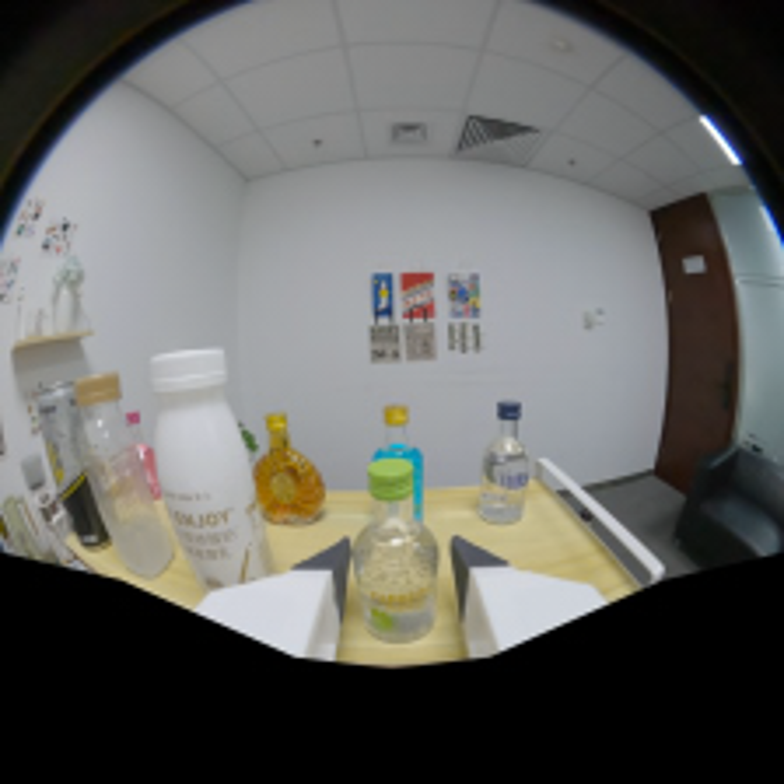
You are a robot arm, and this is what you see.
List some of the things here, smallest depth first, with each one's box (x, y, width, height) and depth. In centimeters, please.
- white plastic bottle: [150, 350, 120, 238], 11.0 cm
- clear bottle green cap: [368, 458, 45, 42], 11.3 cm
- clear bottle blue cap: [497, 399, 25, 21], 21.8 cm
- glass bottle gold cap: [385, 402, 25, 25], 21.9 cm
- blue liquid bottle: [374, 406, 50, 116], 22.1 cm
- glass bottle gold cap: [266, 413, 21, 17], 22.5 cm
- amber liquor bottle: [256, 413, 70, 112], 22.8 cm

